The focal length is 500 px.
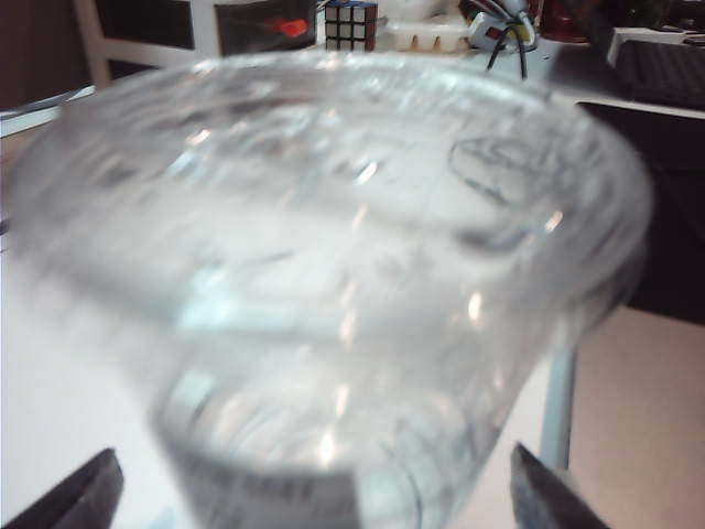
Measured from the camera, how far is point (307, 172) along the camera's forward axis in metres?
0.367

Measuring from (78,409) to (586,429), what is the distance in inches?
6.97

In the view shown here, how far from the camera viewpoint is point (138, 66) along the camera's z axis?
0.421m

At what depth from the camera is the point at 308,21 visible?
0.440 metres

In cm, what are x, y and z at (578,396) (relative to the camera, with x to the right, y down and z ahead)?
(7.3, 4.4, 16.9)

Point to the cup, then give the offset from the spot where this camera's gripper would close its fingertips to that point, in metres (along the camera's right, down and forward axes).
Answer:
[332,287], offset (-0.006, -0.027, 0.158)

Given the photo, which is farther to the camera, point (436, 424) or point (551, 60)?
point (551, 60)

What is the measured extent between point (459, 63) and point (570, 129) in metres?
0.259

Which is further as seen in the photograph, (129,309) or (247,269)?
(247,269)

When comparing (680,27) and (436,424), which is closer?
(436,424)

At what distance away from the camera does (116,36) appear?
0.415 metres

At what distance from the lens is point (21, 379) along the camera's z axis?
0.196 m

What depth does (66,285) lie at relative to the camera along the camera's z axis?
0.246 meters

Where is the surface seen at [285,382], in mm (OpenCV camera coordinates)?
(-30, 47, 199)

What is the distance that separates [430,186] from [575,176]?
111mm

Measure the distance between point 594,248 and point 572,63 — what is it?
50.8cm

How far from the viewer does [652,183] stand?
0.353m

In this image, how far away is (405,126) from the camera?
0.457m
